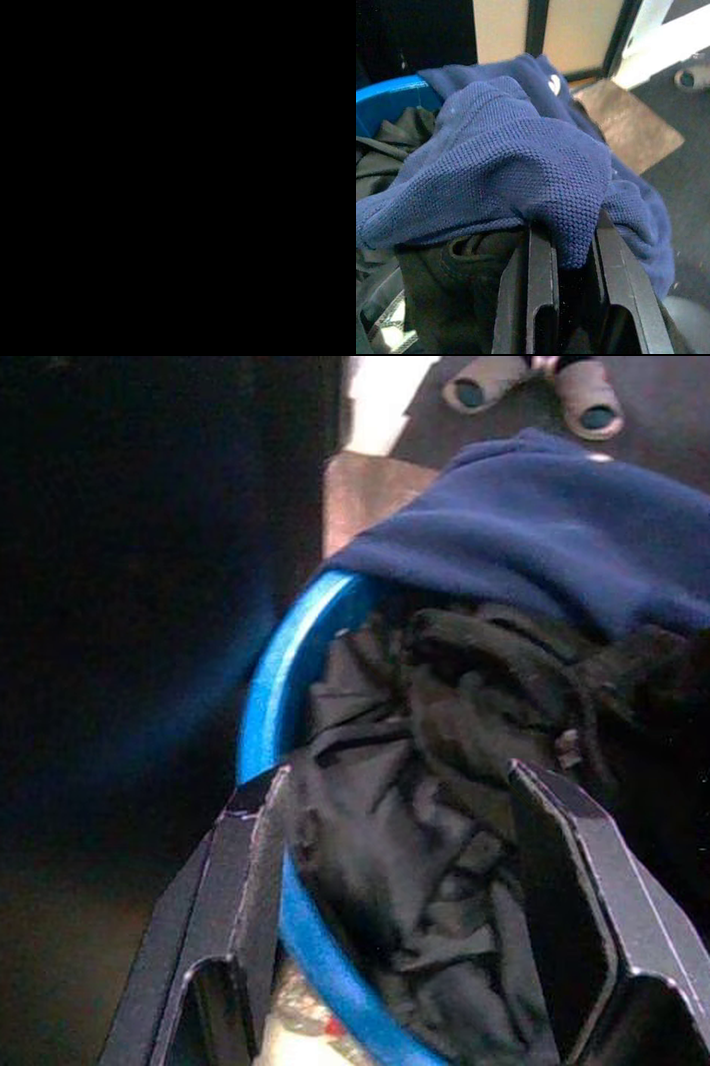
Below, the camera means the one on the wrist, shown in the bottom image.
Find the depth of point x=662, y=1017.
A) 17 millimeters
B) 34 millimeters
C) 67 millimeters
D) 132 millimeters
C)
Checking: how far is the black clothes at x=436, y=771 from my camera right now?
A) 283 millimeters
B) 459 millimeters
A)
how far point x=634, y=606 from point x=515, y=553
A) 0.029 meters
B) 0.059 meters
B)
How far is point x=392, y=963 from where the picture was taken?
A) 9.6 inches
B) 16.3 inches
A)
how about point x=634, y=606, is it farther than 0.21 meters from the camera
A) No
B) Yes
B)
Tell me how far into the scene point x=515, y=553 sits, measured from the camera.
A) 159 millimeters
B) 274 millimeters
B)
